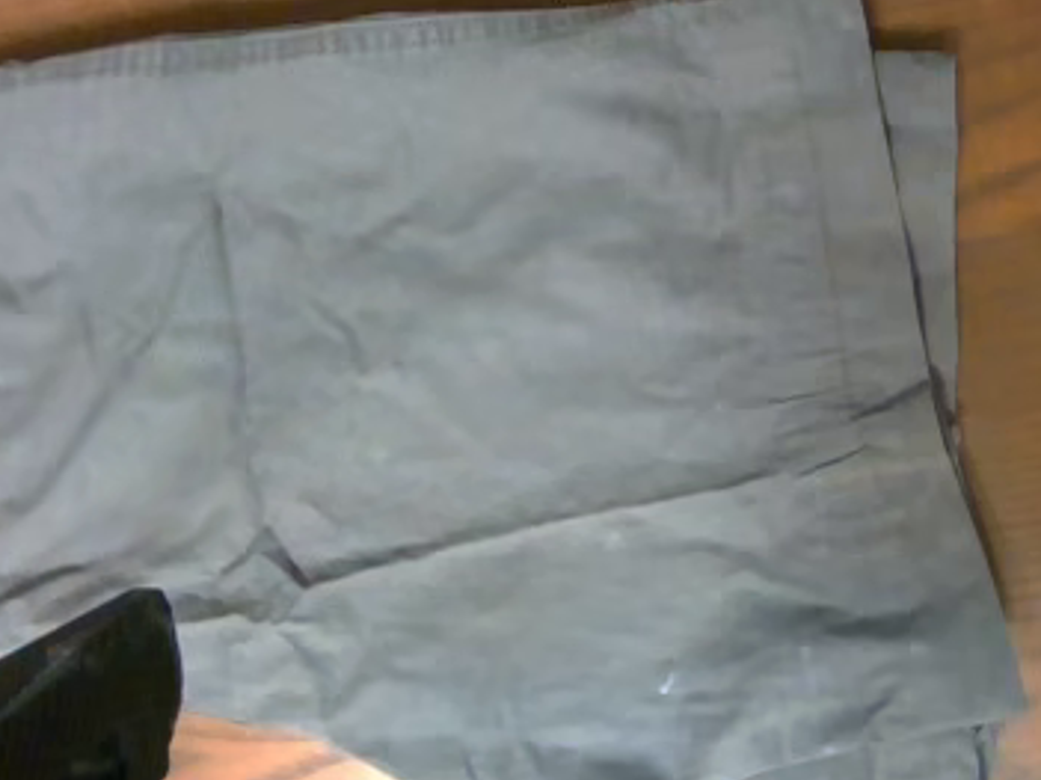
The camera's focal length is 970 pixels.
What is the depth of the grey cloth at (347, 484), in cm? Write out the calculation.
Physical size ≈ 30.7 cm
Opposite edges: (291, 31), (382, 766)
Size in the image = sqrt((382 - 291)^2 + (766 - 31)^2) = 741 px
Distance from the camera = focal length * physical size / size in the image = 970 * 30.7 / 741 = 40.2 cm
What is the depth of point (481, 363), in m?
0.386
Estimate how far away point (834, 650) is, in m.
0.377
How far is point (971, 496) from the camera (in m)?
0.365
